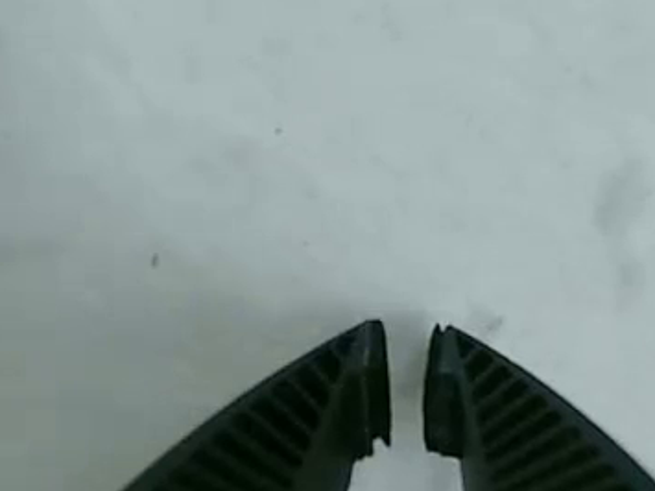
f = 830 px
Please verify whether the lens is less than 3 inches from the spot at pixel x=119, y=360. (yes/no)
Answer: no
How far is the spot at pixel x=528, y=320 from me, looking through this camera in inches? Answer in a sentence.
Answer: Its depth is about 4.9 inches.
Is the spot at pixel x=214, y=226 less than 2 inches from the camera? (yes/no)
Answer: no
Could you estimate how far the spot at pixel x=259, y=408 is from the camera in inches? Tell me briefly.
Answer: 4.2 inches, roughly.
